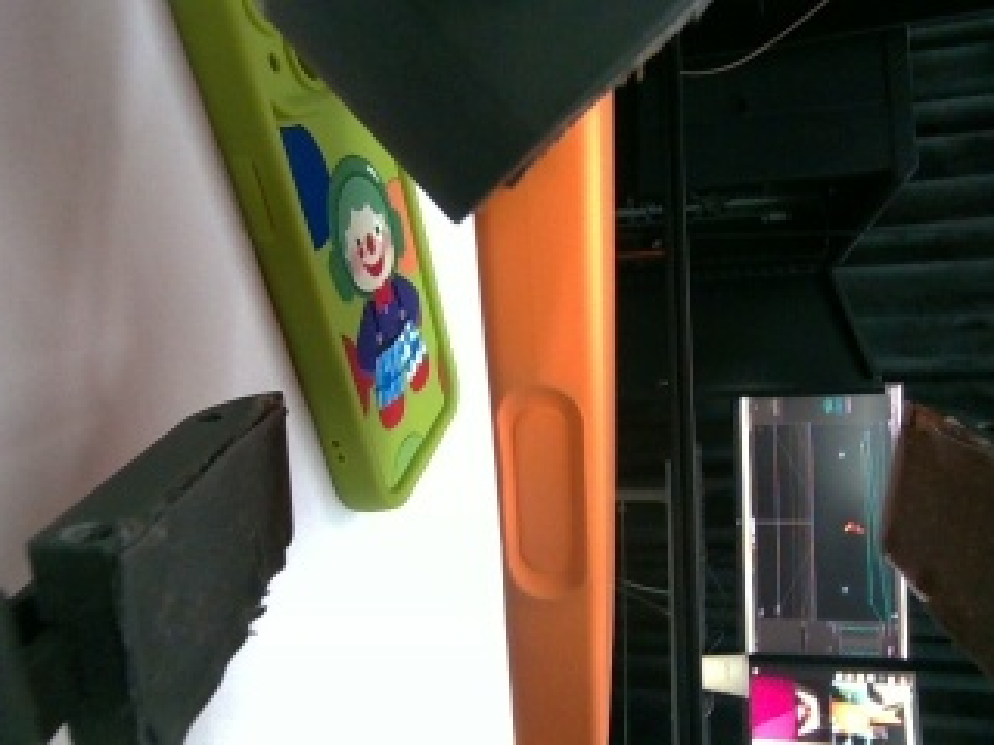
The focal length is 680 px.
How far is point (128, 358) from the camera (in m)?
0.124
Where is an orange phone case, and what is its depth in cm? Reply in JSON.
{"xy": [560, 467], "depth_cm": 6.7}
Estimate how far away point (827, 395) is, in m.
1.607
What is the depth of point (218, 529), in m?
0.071
